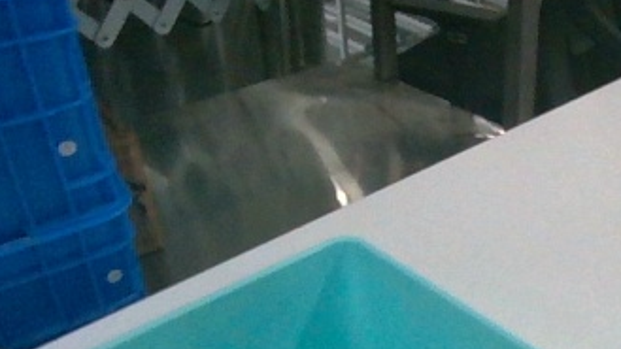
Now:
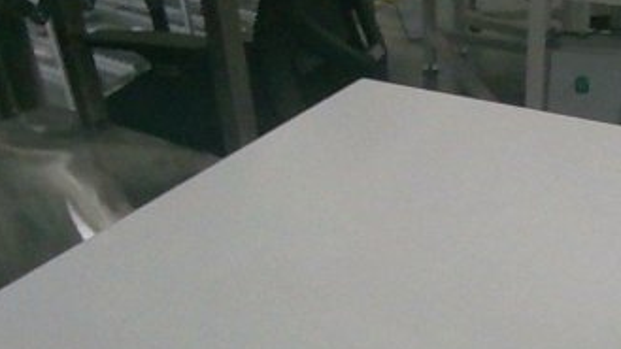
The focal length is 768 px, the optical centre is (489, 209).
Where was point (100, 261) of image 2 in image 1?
[452, 180]
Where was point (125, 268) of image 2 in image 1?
[473, 189]
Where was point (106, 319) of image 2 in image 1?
[464, 226]
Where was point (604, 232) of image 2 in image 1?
out of view
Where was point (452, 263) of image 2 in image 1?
out of view
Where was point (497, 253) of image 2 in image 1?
out of view
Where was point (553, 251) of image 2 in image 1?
out of view
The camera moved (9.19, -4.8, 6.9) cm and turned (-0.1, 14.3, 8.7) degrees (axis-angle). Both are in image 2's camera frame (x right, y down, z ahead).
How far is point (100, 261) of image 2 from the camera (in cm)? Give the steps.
In image 1: (452, 180)
Lens distortion: small
With the camera's turn undone = (452, 180) rotated by (0.1, -14.3, -8.7) degrees = (250, 199)
Shift in x = 250 - 100 = 150 px
Pixels from centre = 250 - 489 = -239 px
Depth = (focal length * move right - pixels from centre * move ahead) / shift = (768 * 9.19 - (-239) * 6.9) / 150 = (7057.92 - (-1649.1)) / 150 = 8707.02 / 150 = 58.0 cm
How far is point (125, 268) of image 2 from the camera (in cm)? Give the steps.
In image 1: (473, 189)
Lens distortion: small
With the camera's turn undone = (473, 189) rotated by (0.1, -14.3, -8.7) degrees = (274, 205)
Shift in x = 274 - 125 = 149 px
Pixels from centre = 274 - 489 = -215 px
Depth = (focal length * move right - pixels from centre * move ahead) / shift = (768 * 9.19 - (-215) * 6.9) / 149 = (7057.92 - (-1483.5)) / 149 = 8541.42 / 149 = 57.3 cm
